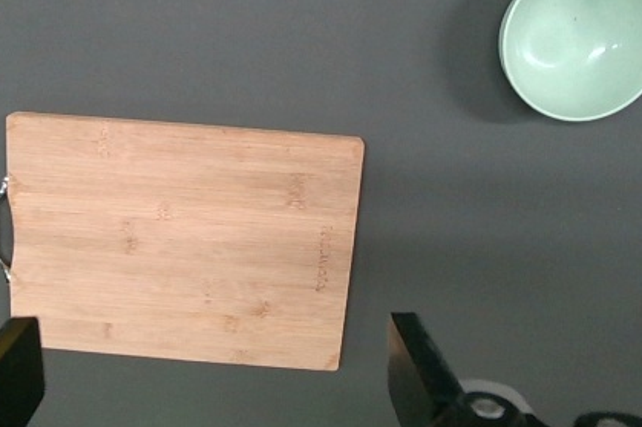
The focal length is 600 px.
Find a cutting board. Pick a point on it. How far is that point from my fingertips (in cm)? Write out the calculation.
Where the fingertips would meet: pixel (217, 353), depth: about 16.4 cm
Cutting board: pixel (173, 241), depth: about 57.1 cm
Forward = object depth - fingertip depth = 57.1 - 16.4 = 40.7 cm
Right of the fingertips: about -6.7 cm
Down from the fingertips: about 4.5 cm
Total distance = sqrt(forward^2 + right^2 + down^2) = sqrt(40.7^2 + (-6.7)^2 + 4.5^2) = 41.5 cm
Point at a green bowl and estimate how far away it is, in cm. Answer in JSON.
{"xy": [584, 29], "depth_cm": 52.2}
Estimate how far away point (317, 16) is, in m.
0.53
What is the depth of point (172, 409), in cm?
61.8
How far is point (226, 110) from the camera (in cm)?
55.3
